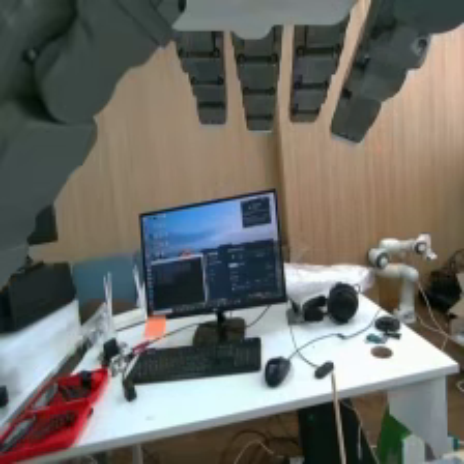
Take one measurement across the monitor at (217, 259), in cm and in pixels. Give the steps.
Physical span ~ 52.0 cm
Opposite edges: (145, 267), (281, 252)
Apparent span = sqrt((281 - 145)**2 + (267 - 252)**2) = 137 px
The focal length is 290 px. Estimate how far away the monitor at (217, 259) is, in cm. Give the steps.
Distance from the camera = focal length * physical span / apparent span = 290 * 52.0 / 137 = 110.1 cm
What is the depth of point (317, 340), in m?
0.946
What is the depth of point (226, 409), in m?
0.729
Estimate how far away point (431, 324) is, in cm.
242.7
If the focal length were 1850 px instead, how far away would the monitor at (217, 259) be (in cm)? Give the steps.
Distance from the camera = focal length * physical span / apparent span = 1850 * 52.0 / 137 = 702.2 cm
